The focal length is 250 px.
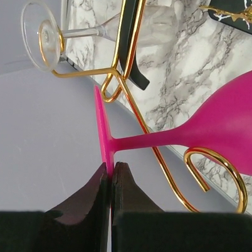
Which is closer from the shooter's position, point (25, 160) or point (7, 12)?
point (25, 160)

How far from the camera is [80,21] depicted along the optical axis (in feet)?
2.025

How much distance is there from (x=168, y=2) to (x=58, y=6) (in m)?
0.343

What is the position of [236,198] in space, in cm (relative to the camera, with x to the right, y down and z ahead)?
(22.0, 14.4, 47.9)

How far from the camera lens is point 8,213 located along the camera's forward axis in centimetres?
3.3

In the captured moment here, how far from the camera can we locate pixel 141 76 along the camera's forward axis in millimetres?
214

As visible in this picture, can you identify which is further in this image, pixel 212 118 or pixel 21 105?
pixel 21 105

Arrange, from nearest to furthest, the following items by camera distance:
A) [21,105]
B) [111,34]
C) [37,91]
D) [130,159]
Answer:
[111,34], [130,159], [21,105], [37,91]

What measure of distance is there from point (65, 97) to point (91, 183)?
1.852ft

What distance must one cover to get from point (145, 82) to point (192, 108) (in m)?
0.279

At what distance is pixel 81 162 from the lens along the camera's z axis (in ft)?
1.650

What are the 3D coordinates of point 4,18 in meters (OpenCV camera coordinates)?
(-0.278, -0.246, 0.570)

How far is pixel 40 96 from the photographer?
620 mm

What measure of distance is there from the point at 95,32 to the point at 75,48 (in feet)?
1.308

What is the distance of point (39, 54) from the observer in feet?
0.869

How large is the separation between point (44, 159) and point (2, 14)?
0.347m

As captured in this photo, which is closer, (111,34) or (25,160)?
(111,34)

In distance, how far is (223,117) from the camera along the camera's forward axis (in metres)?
0.148

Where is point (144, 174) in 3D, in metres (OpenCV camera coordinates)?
(0.039, 0.104, 0.522)

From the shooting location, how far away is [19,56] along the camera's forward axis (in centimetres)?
65.9

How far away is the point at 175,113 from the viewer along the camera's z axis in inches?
20.09

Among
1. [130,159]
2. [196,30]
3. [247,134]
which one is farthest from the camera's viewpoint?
[130,159]
